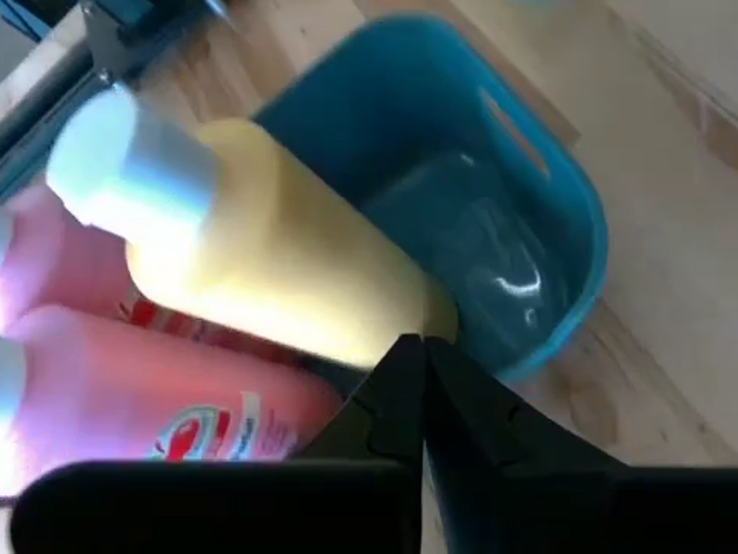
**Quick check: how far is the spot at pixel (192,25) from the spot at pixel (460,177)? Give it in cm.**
29.4 centimeters

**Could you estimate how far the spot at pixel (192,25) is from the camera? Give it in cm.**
40.6 centimeters

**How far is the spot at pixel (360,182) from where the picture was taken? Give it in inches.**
9.9 inches

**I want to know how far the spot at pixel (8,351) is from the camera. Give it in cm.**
12.1 centimeters

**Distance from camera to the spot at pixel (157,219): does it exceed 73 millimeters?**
Yes

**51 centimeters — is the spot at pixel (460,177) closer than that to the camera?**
Yes

